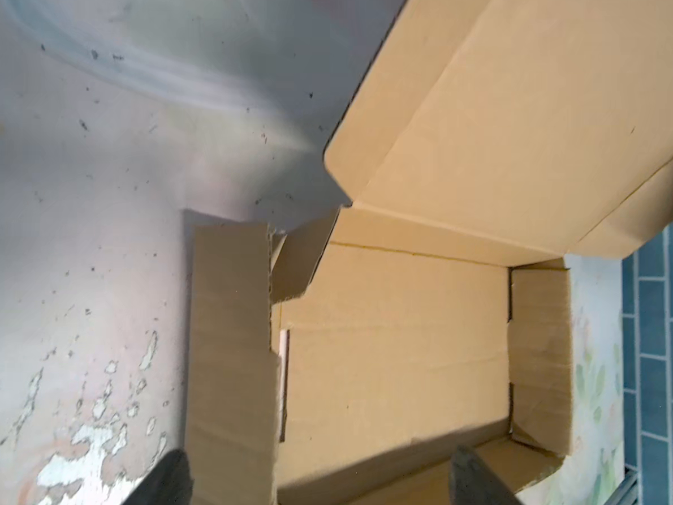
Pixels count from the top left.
Query: What left-right shift would put the TCP in line with the box at pixel <611, 2>? [inches] Format: JSON Count right as positive.
Result: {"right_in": 3.9}
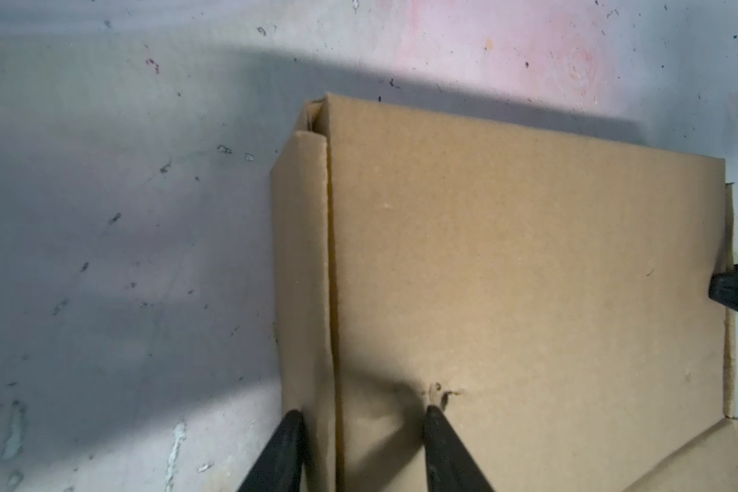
Query: What left-right shift would put the TCP in line with the cardboard at pixel <497, 260>? [inches] Format: JSON Positive means right.
Result: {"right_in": 2.0}
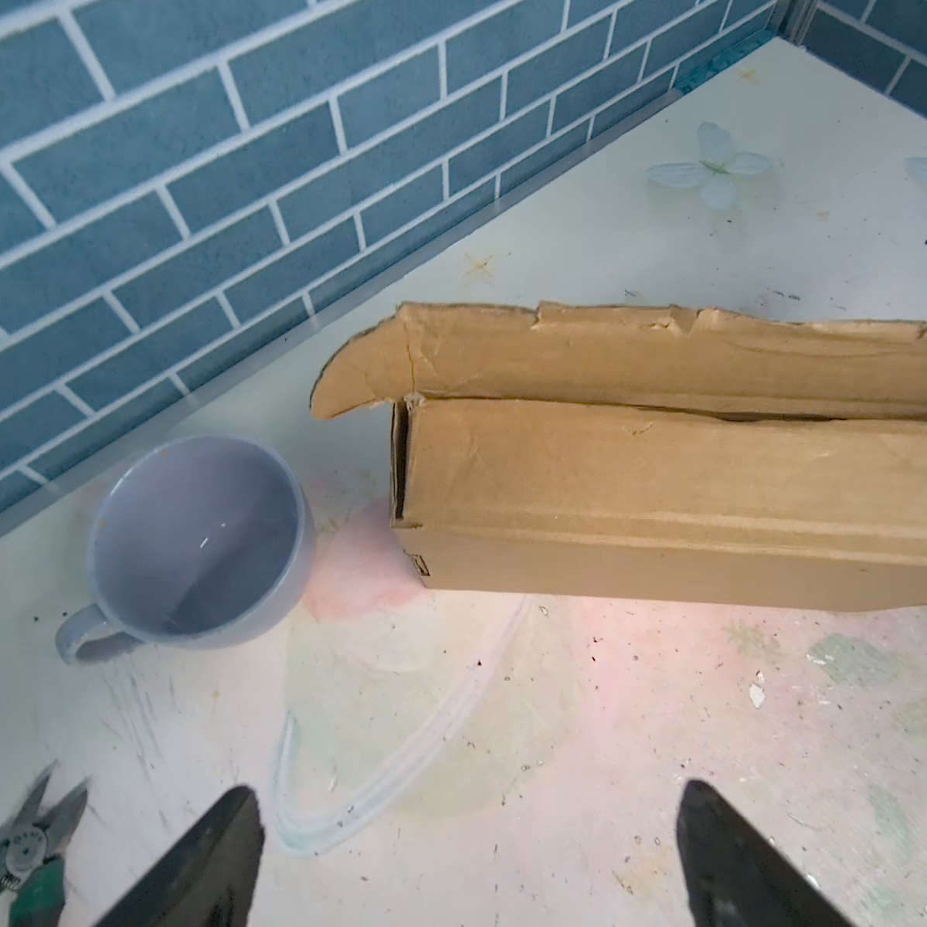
Query: What left-right shift would put the TCP in line with the box at pixel <701, 455>? [inches] Format: JSON Count right as positive.
Result: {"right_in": 3.7}
